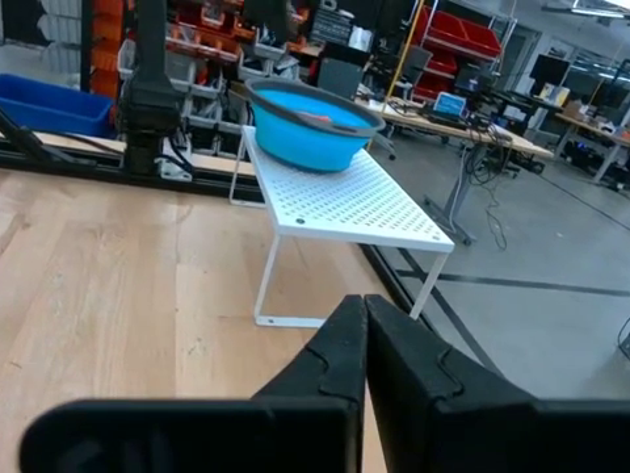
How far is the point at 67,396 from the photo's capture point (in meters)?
0.35

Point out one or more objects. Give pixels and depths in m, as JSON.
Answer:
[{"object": "teal bowl", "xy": [311, 125], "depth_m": 0.500}]

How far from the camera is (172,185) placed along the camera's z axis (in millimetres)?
716

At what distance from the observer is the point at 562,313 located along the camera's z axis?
8.378 feet

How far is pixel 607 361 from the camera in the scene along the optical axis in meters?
2.22

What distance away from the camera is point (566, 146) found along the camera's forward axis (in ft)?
19.42

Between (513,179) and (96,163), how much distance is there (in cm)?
507.5

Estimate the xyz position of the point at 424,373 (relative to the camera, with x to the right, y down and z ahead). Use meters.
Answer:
(0.017, 0.021, 0.064)

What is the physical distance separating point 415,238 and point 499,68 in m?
5.19

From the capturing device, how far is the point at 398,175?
12.330 feet

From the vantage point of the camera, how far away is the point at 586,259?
11.293 ft

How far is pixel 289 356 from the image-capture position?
0.46m

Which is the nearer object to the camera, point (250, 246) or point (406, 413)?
point (406, 413)

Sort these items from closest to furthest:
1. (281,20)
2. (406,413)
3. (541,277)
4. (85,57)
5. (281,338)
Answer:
(406,413)
(281,20)
(281,338)
(85,57)
(541,277)

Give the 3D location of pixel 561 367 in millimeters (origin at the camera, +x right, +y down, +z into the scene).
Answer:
(1217, 647, 2068)

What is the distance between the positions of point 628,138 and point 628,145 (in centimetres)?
9.6

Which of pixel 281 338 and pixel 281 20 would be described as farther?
pixel 281 338

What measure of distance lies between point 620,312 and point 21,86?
3.76 metres
